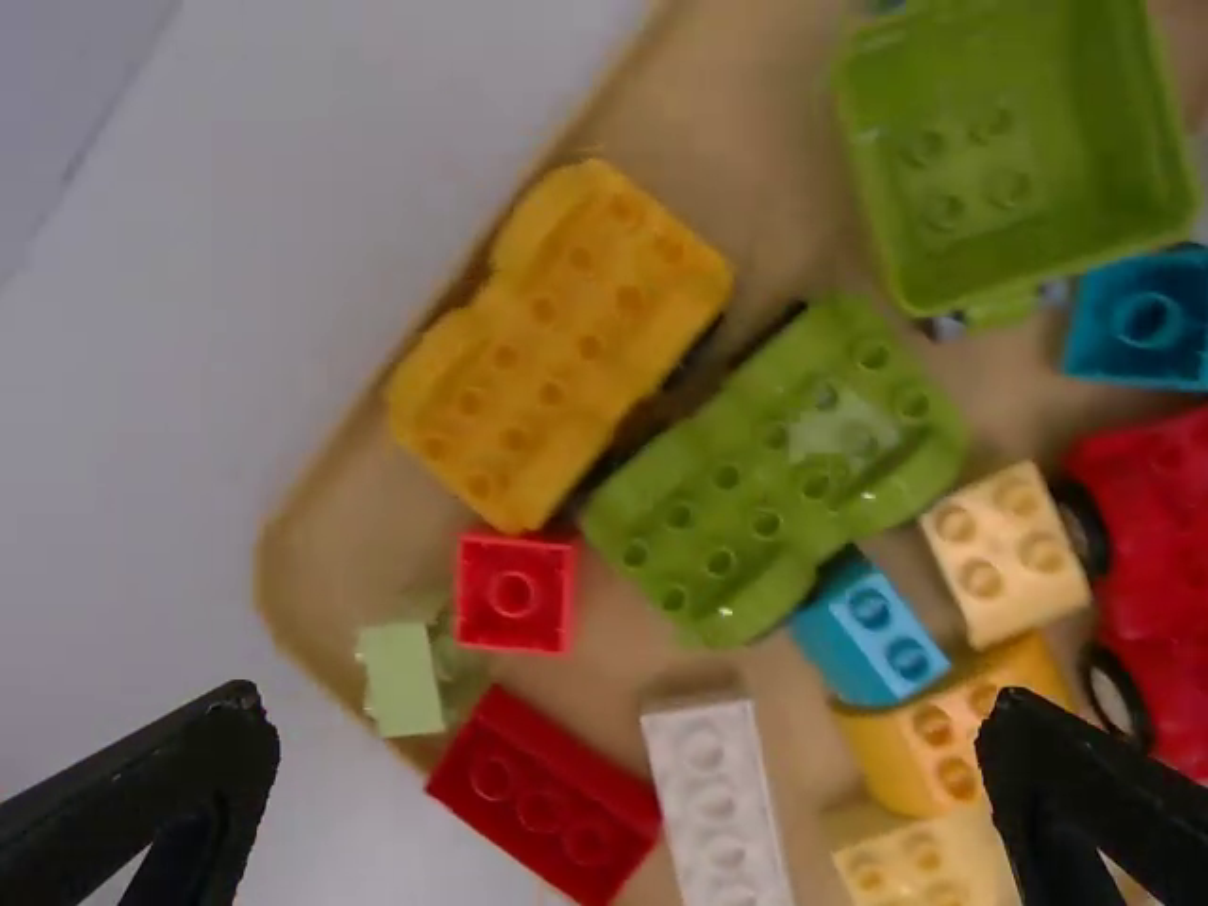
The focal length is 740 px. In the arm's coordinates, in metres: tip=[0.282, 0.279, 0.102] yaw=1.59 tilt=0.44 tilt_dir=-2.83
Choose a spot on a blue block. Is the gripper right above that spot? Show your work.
Blue block: at (872, 633)
Going straight down, the gripper lands at: (676, 570)
Error right in the picture ≈ 0.052 m
Error up in the picture ≈ -0.016 m
Picture right, in the arm's axes = (cos(yaw), sin(yaw)) = (cos(1.59), sin(1.59)) = (-0.019, 1.000)
Picture up, in the arm's axes = (-sin(yaw), cos(yaw)) = (-1.000, -0.019)
Move = error right × picture right + error up × picture up = 0.052 × (-0.019, 1.000) + (-0.016) × (-1.000, -0.019) = (0.015, 0.052) m
Goal = tip + move = (0.282, 0.279) + (0.015, 0.052) = (0.297, 0.331) m
Length of the move = √(0.015² + 0.052²) = 0.054 m
Lined up (within 0.02 m)? 0.054 ≥ 0.02, so no
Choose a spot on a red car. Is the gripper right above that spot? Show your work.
Red car: at (1161, 569)
Going straight down, the gripper lands at: (676, 570)
Error right in the picture ≈ 0.123 m
Error up in the picture ≈ 0.002 m
Picture right, in the arm's axes = (cos(yaw), sin(yaw)) = (cos(1.59), sin(1.59)) = (-0.019, 1.000)
Picture up, in the arm's axes = (-sin(yaw), cos(yaw)) = (-1.000, -0.019)
Move = error right × picture right + error up × picture up = 0.123 × (-0.019, 1.000) + 0.002 × (-1.000, -0.019) = (-0.004, 0.123) m
Goal = tip + move = (0.282, 0.279) + (-0.004, 0.123) = (0.278, 0.402) m
Length of the move = √((-0.004)² + 0.123²) = 0.123 m
Lined up (within 0.02 m)? 0.123 ≥ 0.02, so no
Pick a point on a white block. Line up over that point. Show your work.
White block: at (721, 803)
Going straight down, the gripper lands at: (676, 570)
Error right in the picture ≈ 0.012 m
Error up in the picture ≈ -0.072 m
Picture right, in the arm's axes = (cos(yaw), sin(yaw)) = (cos(1.59), sin(1.59)) = (-0.019, 1.000)
Picture up, in the arm's axes = (-sin(yaw), cos(yaw)) = (-1.000, -0.019)
Move = error right × picture right + error up × picture up = 0.012 × (-0.019, 1.000) + (-0.072) × (-1.000, -0.019) = (0.072, 0.013) m
Goal = tip + move = (0.282, 0.279) + (0.072, 0.013) = (0.354, 0.292) m
Length of the move = √(0.072² + 0.013²) = 0.073 m
Lined up before moving (within 0.02 m)? 0.073 ≥ 0.02, so no
